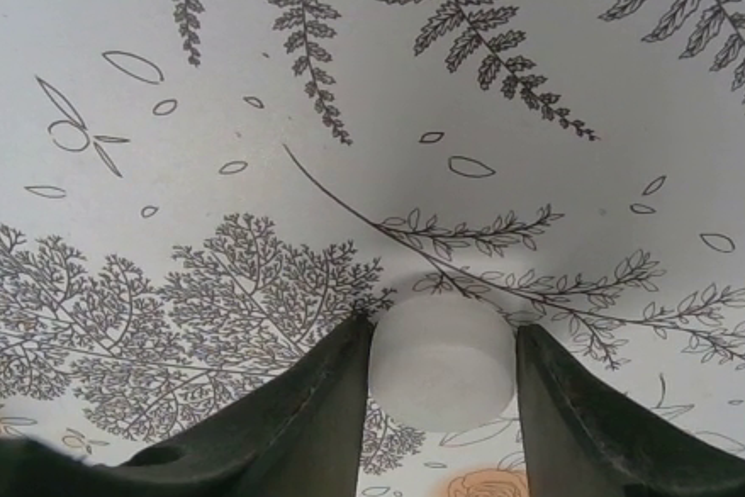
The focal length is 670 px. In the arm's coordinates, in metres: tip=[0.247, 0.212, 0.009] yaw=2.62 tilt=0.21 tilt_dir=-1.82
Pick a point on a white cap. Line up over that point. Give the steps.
White cap: at (443, 358)
Going straight down, the gripper lands at: (440, 334)
Gap right in the image ~ 0.002 m
Gap up in the image ~ 0.005 m, ignoring height (the point only appears below the landing spot because of the viewpoint)
Image right, in the arm's axes = (cos(yaw), sin(yaw)) = (cos(2.62), sin(2.62)) = (-0.867, 0.498)
Image up, in the arm's axes = (-sin(yaw), cos(yaw)) = (-0.498, -0.867)
Move = gap right * image right + gap up * image up = 0.002 * (-0.867, 0.498) + 0.005 * (-0.498, -0.867) = (-0.004, -0.003) m
Target = tip + move = (0.247, 0.212) + (-0.004, -0.003) = (0.243, 0.209) m
Length of the move = sqrt((-0.004)**2 + (-0.003)**2) = 0.005 m
Lined up to begin with (within 0.02 m)? 0.005 < 0.02, so yes
